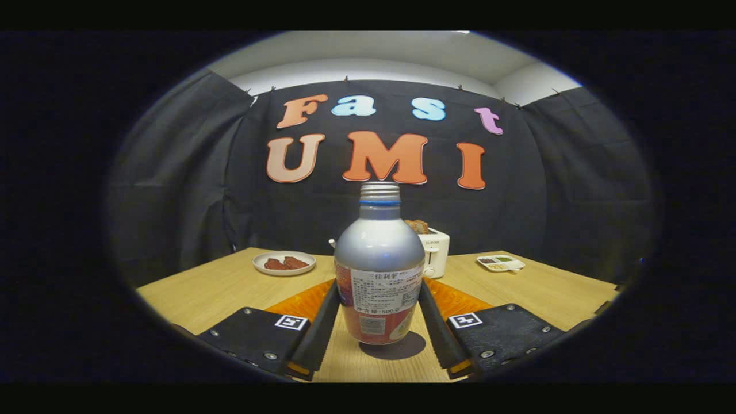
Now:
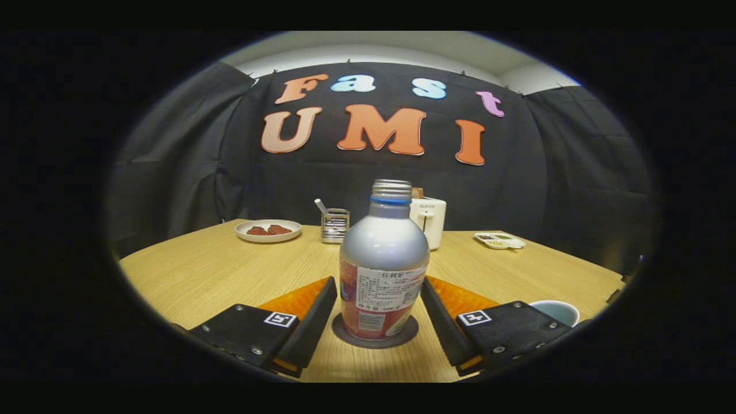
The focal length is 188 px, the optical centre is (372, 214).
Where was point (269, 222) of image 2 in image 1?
[284, 254]
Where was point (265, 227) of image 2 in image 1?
[281, 260]
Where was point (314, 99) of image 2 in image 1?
[316, 124]
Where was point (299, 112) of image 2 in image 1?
[302, 140]
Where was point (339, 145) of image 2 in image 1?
[344, 176]
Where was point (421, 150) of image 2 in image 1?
[424, 179]
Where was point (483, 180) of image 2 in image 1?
[484, 203]
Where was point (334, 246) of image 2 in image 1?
hidden
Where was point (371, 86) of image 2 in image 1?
[372, 109]
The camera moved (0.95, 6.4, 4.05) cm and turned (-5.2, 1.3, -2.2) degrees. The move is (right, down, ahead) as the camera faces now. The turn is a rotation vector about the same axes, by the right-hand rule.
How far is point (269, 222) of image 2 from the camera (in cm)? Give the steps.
Same point in image 1: (284, 254)
Lens distortion: too large to triangulate
Depth by eye ≈ 59.3 cm
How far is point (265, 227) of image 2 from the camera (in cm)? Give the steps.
Same point in image 1: (281, 260)
Lens distortion: too large to triangulate
Depth by eye ≈ 54.7 cm
